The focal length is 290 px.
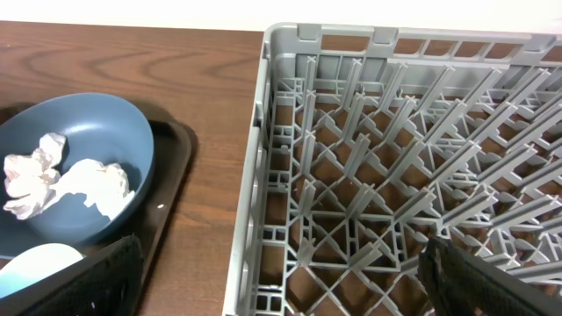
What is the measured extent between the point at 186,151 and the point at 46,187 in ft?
0.502

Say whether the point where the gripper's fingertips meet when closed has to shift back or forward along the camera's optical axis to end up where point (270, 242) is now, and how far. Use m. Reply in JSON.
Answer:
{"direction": "forward", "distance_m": 0.204}

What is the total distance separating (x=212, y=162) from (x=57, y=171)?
192 mm

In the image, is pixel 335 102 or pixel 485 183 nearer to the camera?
pixel 485 183

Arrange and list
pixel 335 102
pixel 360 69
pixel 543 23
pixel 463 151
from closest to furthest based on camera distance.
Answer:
1. pixel 463 151
2. pixel 360 69
3. pixel 335 102
4. pixel 543 23

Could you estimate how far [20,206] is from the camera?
0.993 ft

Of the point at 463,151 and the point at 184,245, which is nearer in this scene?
the point at 463,151

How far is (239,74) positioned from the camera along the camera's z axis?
17.44 inches

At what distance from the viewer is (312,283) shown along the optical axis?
288 mm

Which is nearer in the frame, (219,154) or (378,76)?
(219,154)

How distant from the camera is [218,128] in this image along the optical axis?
0.392 meters

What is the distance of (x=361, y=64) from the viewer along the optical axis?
36.8 cm

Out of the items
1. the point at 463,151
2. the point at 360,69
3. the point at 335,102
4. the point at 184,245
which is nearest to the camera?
the point at 463,151

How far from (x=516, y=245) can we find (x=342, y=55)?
0.966 ft

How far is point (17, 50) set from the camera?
470 mm

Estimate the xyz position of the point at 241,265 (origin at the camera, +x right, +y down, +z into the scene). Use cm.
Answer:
(-2.7, 8.0, 20.9)

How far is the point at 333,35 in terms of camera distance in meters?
0.361

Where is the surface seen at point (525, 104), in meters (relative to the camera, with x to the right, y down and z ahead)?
(0.338, -0.072, 0.386)

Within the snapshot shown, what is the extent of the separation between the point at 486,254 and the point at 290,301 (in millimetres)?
204

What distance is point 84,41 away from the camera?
0.482 metres

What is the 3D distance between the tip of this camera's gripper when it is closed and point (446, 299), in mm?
51

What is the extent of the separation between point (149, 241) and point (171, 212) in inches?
1.51

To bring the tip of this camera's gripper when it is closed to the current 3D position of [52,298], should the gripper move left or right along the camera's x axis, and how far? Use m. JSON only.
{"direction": "left", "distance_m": 0.048}

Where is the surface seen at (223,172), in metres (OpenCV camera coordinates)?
(-0.069, 0.020, 0.358)

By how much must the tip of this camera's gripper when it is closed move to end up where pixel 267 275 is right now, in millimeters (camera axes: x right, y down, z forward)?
(-11, 87, 198)

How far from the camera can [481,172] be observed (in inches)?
13.01

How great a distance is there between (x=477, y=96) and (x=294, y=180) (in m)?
0.268
